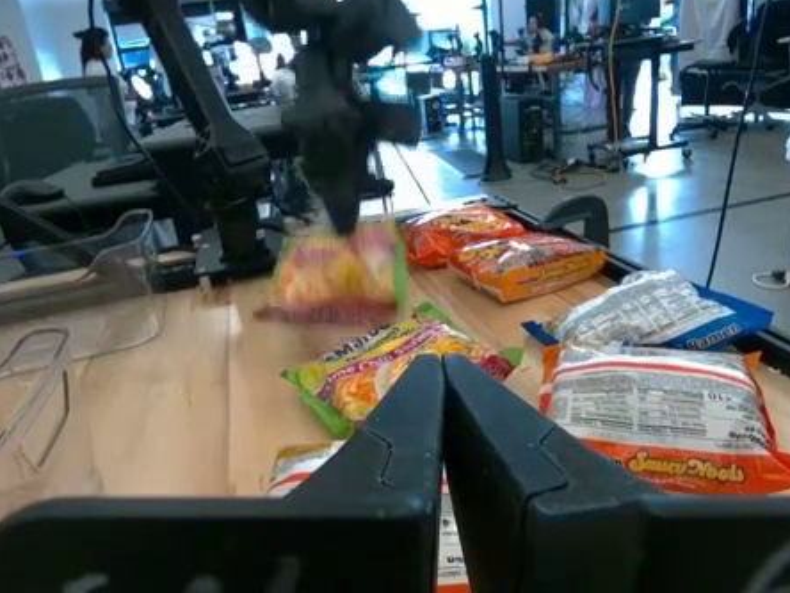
Q1. Based on this wrist cam shot, is the orange-red packet at (662, 406) left of where the TCP is now? Return JSON.
A1. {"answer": false}

Q2. To get my fingers lined up with the green-yellow Maruchan packet at (346, 380), which way and how far do I move sideways (mm)? Return JSON. Count right as positive.
A2. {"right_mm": -42}

Q3. Going 290 millimetres along the direction the fingers point: short of the orange-red packet at (662, 406) still? Return JSON.
A3. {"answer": false}

Q4. What is the remaining forward travel for the fingers to reach the green-yellow Maruchan packet at (346, 380) (mm)? Return JSON.
A4. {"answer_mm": 262}

